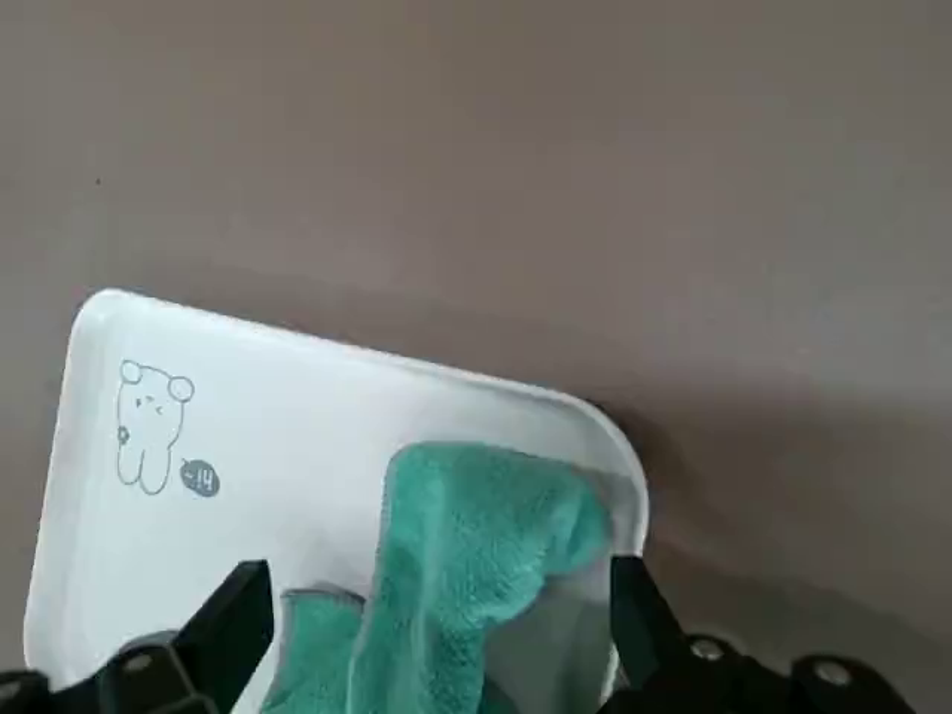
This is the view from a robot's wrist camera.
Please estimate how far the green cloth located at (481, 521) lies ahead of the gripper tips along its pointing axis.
About 12 millimeters along the axis.
